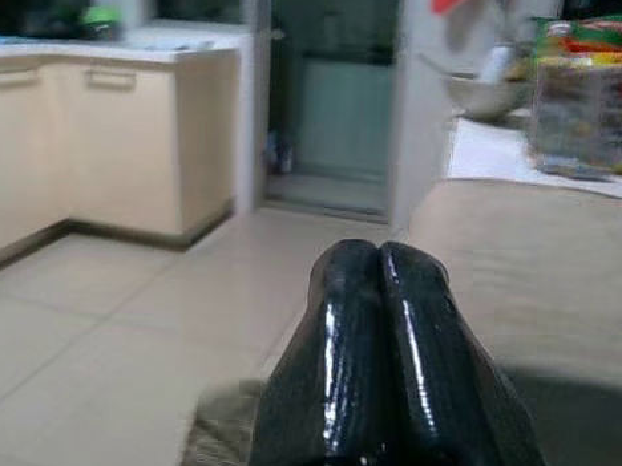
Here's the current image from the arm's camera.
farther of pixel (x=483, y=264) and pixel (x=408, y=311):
pixel (x=483, y=264)
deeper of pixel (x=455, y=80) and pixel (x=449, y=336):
pixel (x=455, y=80)
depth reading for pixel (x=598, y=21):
26 inches
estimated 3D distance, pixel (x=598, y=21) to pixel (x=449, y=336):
30 inches
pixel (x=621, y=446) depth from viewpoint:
9 inches
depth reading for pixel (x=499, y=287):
12 inches
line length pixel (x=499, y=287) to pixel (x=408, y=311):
10 inches
